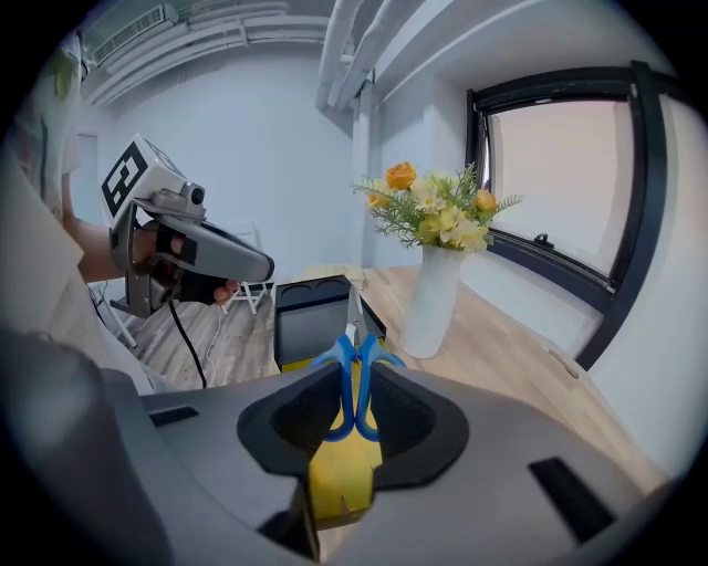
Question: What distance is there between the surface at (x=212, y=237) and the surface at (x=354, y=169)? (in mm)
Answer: Just about 1536 millimeters.

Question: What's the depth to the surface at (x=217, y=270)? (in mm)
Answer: 113 millimeters from the camera.

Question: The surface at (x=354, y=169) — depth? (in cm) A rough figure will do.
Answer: It's about 130 centimeters away.

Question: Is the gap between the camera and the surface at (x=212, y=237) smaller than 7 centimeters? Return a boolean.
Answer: false

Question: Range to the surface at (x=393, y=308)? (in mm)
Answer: The surface at (x=393, y=308) sits about 489 millimeters away.

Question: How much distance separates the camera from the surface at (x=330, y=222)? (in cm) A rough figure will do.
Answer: Roughly 178 centimeters.

